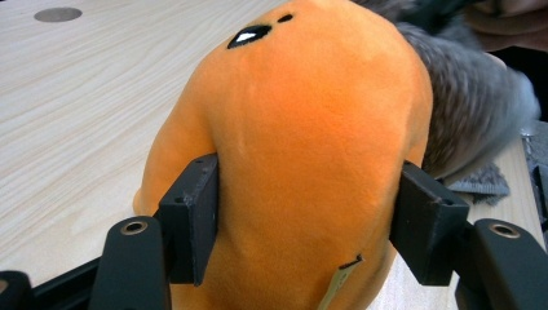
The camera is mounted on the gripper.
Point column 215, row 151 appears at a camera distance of 9.1 centimeters.
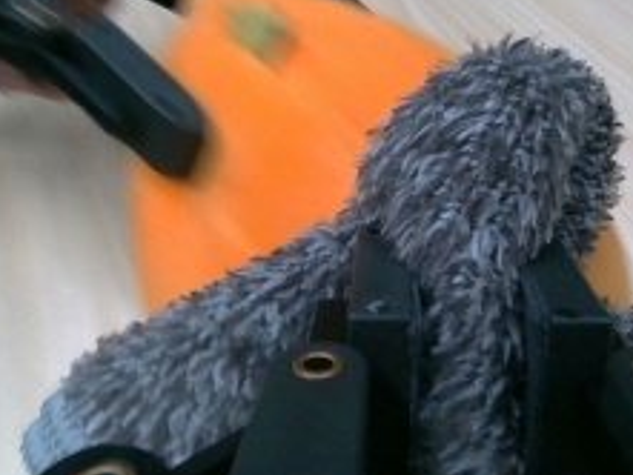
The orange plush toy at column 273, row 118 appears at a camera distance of 13.7 centimeters.
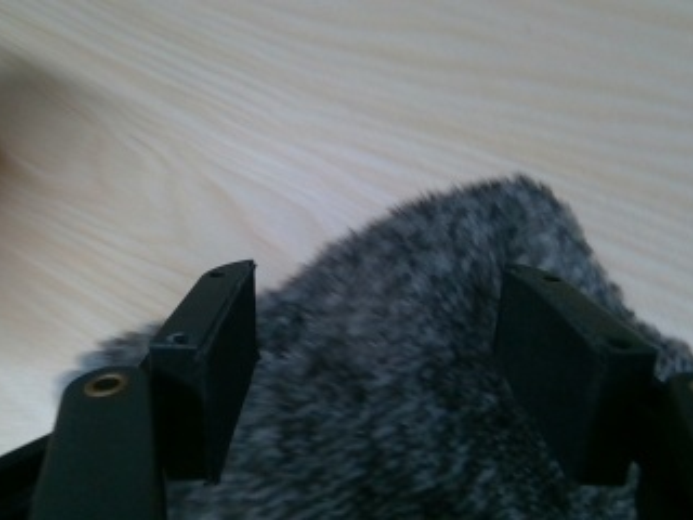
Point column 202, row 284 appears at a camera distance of 8.8 centimeters.
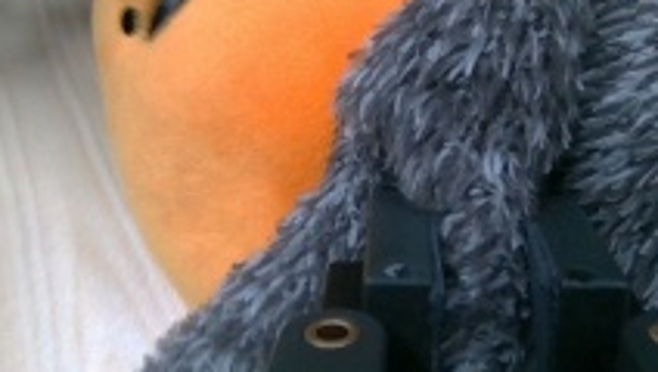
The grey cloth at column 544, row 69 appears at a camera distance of 8.5 centimeters.
